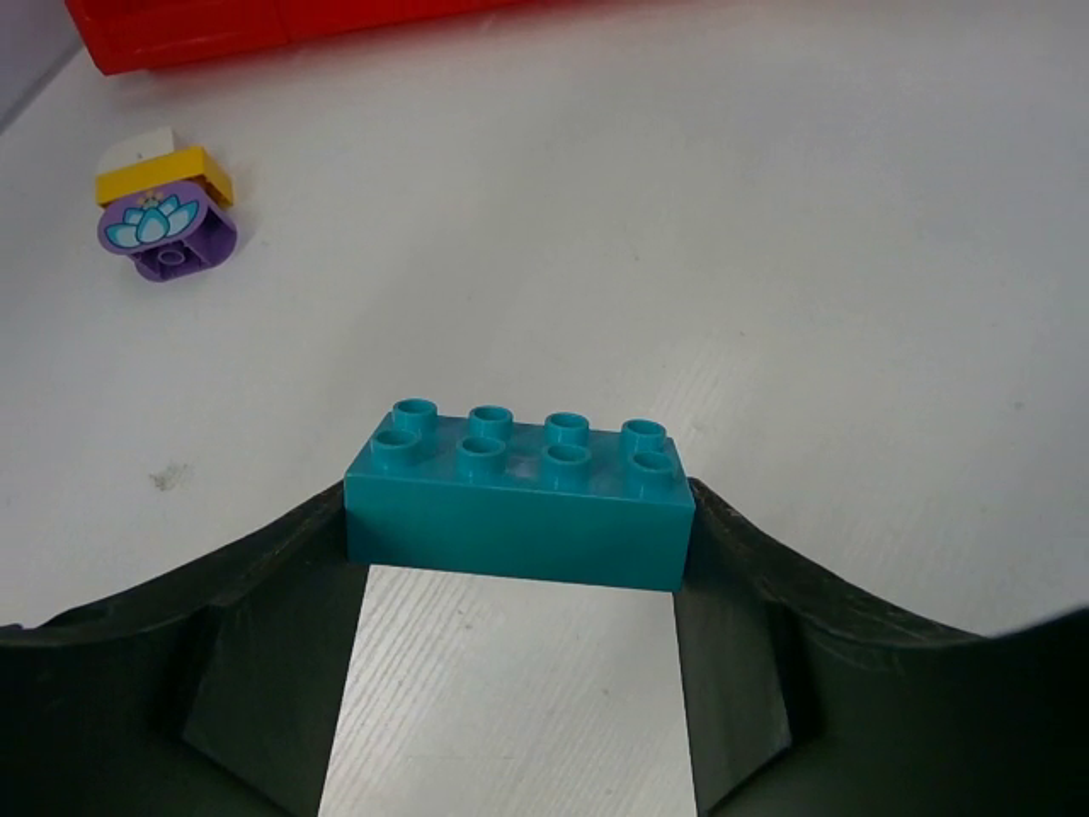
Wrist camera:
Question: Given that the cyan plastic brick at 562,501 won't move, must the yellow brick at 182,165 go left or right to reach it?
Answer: Right

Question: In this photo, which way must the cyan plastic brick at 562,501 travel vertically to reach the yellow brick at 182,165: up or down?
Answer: Up

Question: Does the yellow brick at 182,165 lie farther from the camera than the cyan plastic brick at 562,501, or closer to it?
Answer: Farther

